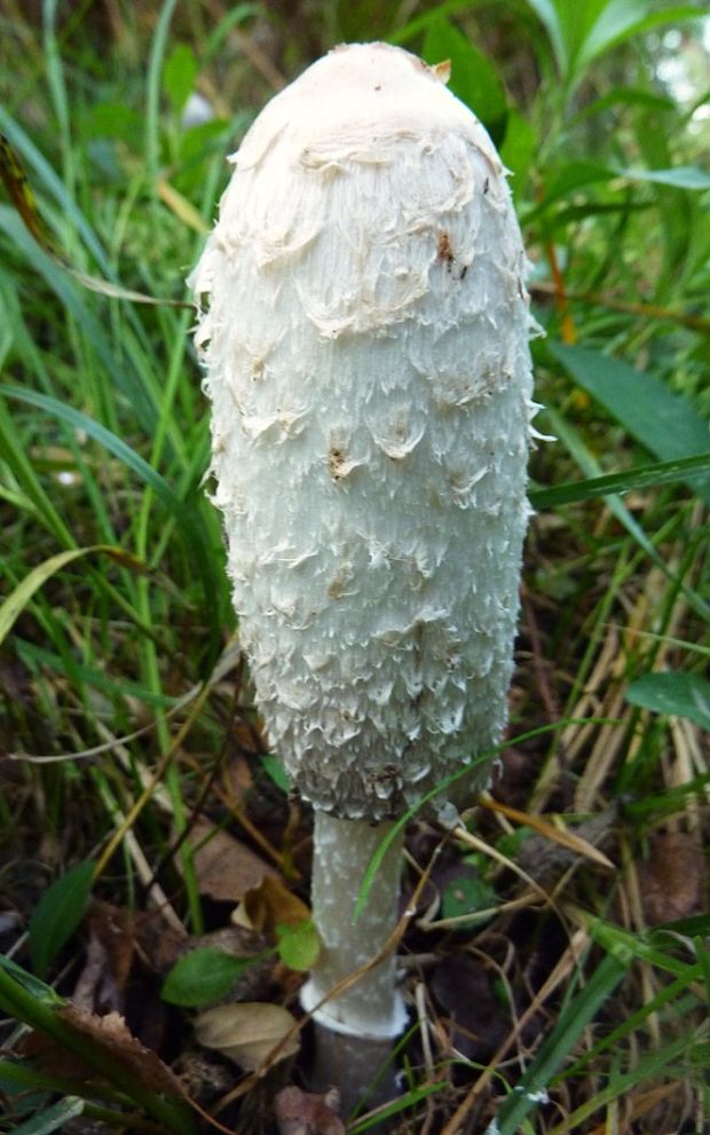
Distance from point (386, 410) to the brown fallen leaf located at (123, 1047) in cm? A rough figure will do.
It comes to 11 cm.
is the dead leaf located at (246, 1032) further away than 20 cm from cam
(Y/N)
Y
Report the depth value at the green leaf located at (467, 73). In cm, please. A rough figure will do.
Its depth is about 28 cm.
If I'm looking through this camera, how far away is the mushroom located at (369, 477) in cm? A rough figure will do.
Depth: 21 cm.
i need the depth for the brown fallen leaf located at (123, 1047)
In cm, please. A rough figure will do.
The camera is 23 cm from the brown fallen leaf located at (123, 1047).
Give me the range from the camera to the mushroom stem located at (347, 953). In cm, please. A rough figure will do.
I'd say 26 cm.
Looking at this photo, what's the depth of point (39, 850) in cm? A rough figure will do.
Estimated at 27 cm.
